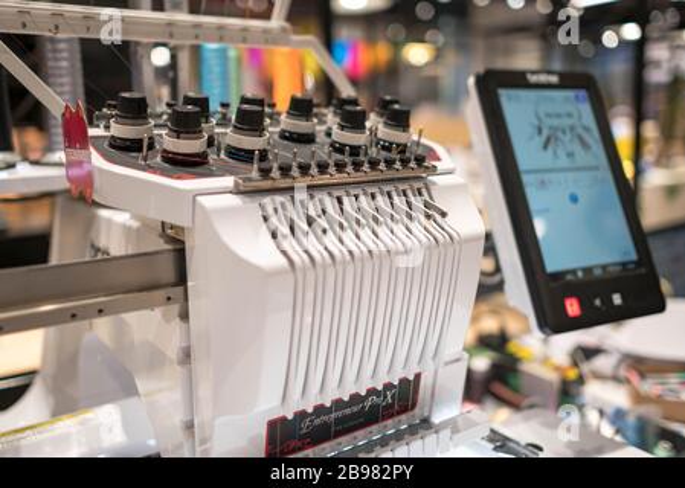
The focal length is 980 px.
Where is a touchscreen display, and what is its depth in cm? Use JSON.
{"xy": [568, 182], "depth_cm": 105.0}
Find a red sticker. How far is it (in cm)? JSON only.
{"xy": [78, 151], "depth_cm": 78.6}
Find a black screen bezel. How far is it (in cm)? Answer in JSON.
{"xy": [522, 214], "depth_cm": 99.7}
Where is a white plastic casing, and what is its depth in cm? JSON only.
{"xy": [498, 211], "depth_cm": 100.9}
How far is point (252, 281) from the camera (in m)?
0.709
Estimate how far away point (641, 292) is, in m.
1.046
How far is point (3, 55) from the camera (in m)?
0.810
